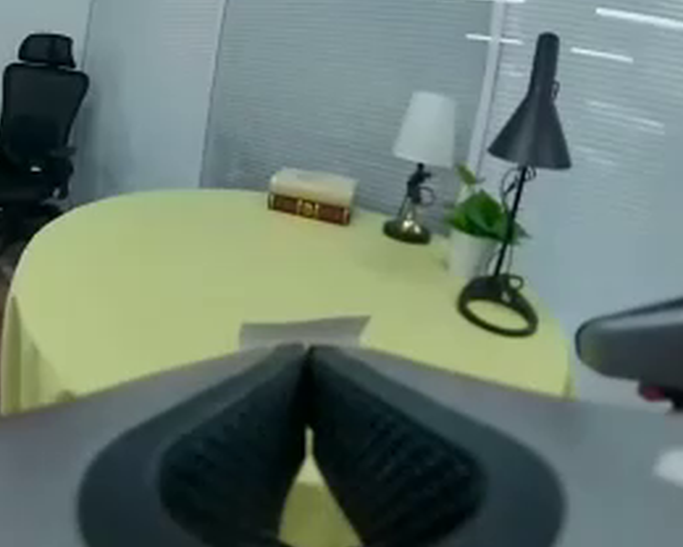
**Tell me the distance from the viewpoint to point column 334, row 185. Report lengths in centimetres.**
103.3 centimetres

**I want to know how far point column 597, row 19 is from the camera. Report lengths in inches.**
35.1 inches

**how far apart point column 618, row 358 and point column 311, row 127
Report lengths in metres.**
1.315 metres

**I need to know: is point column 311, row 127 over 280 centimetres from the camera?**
no

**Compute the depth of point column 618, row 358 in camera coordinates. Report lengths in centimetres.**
16.5 centimetres

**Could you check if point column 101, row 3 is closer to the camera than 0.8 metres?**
no

